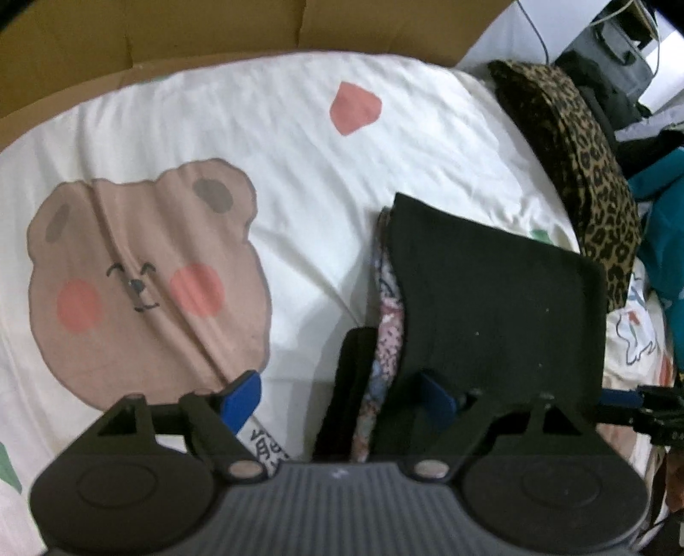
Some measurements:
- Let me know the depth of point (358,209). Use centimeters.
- 22.7 centimeters.
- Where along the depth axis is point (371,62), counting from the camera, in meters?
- 0.284 meters.
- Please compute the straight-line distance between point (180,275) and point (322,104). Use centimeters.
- 20.1 centimeters.
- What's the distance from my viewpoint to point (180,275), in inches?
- 7.2 inches.
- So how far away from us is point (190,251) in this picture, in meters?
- 0.189 meters.
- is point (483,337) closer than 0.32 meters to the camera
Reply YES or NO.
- YES.
